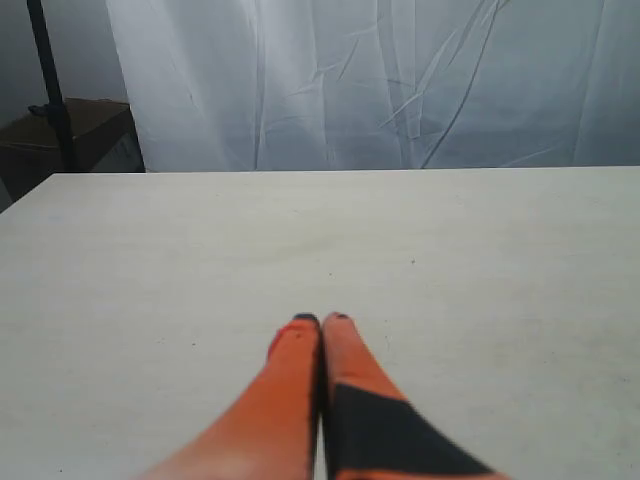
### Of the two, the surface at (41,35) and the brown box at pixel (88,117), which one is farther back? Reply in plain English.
Farther: the brown box at pixel (88,117)

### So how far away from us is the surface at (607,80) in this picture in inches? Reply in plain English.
I'd estimate 29.7 in.

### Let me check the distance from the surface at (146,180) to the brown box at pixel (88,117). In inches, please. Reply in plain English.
It comes to 11.6 in.

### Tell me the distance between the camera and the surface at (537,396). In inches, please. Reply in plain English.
13.2 in from the camera.

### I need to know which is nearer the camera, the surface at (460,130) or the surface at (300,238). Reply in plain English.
That's the surface at (300,238).

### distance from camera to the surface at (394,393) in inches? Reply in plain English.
Maybe 3.3 in.

